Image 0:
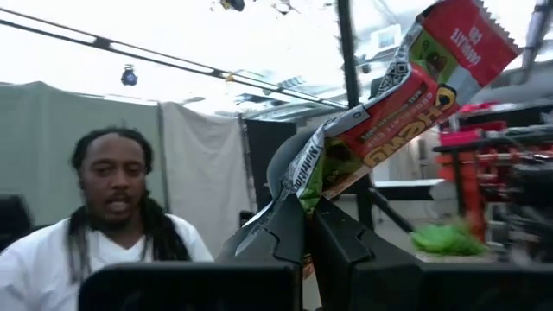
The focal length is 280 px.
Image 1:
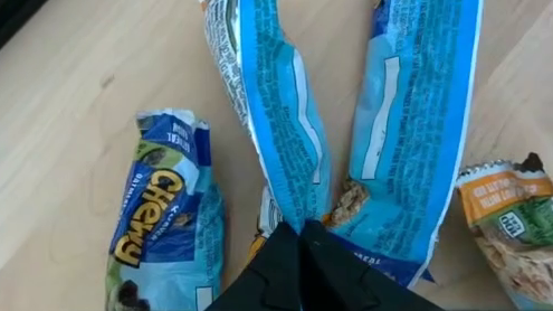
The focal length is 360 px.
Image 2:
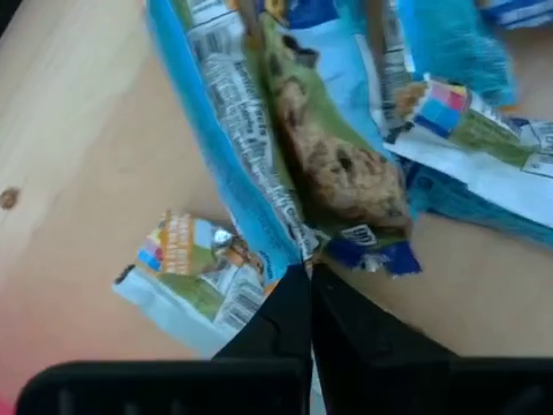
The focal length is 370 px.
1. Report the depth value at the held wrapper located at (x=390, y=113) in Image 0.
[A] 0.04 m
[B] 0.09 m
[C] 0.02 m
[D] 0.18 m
[B] 0.09 m
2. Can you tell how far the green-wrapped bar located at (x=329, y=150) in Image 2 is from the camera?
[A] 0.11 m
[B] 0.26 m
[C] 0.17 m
[A] 0.11 m
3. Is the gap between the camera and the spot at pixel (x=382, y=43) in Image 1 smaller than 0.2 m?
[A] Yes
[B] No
[A] Yes
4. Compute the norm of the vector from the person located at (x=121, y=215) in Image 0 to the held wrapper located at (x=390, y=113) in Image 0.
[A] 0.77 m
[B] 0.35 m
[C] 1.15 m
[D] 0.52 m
[A] 0.77 m
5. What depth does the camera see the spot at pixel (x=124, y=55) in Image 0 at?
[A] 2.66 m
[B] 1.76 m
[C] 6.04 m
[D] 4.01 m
[A] 2.66 m
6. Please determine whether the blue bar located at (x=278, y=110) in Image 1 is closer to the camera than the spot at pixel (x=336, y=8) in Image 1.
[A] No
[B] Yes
[B] Yes
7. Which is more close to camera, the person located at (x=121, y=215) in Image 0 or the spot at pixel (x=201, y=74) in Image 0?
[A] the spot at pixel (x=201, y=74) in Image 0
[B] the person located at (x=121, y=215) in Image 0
[B] the person located at (x=121, y=215) in Image 0
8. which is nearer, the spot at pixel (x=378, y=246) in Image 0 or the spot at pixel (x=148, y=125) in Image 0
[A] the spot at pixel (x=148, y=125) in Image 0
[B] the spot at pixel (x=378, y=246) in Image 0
[B] the spot at pixel (x=378, y=246) in Image 0
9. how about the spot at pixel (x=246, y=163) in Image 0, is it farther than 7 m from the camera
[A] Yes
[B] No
[B] No
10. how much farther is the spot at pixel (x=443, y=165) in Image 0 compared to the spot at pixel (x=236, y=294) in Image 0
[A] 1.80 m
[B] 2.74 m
[B] 2.74 m
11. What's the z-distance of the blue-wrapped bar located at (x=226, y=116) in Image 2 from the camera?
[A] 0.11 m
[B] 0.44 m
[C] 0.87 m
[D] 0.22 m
[A] 0.11 m
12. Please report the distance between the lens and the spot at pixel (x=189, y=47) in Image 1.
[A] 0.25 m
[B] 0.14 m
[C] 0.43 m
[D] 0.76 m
[B] 0.14 m
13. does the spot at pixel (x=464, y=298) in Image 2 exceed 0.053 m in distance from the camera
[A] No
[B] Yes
[B] Yes
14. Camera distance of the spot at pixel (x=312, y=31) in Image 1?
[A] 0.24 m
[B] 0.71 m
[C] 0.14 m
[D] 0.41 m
[C] 0.14 m
